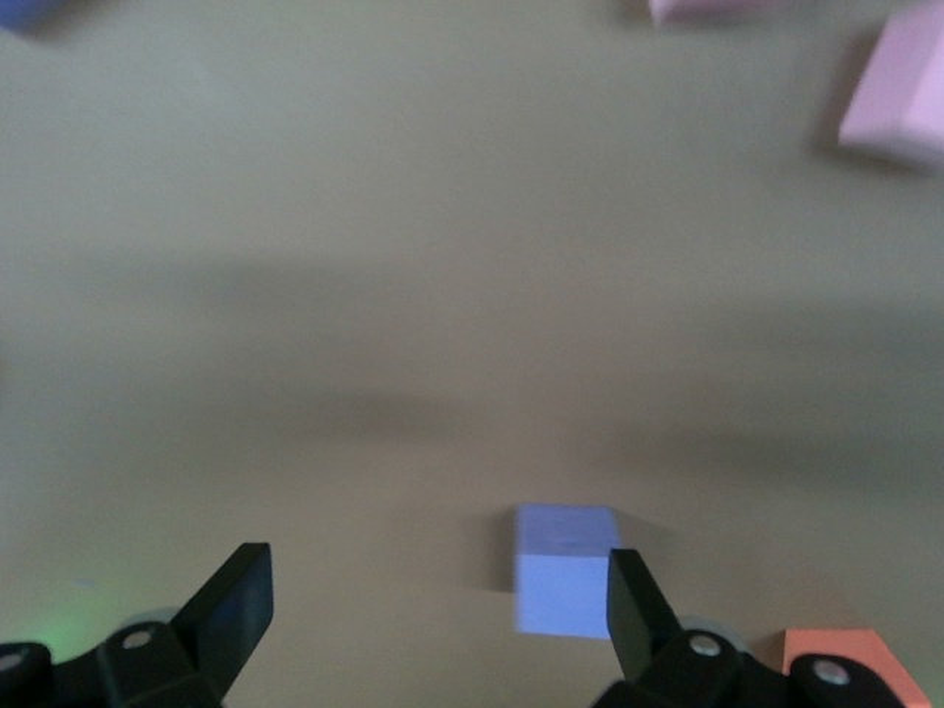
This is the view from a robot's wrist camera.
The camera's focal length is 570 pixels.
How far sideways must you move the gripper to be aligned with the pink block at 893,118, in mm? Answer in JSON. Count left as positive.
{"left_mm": -216}
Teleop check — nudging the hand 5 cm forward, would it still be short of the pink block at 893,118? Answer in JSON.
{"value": true}
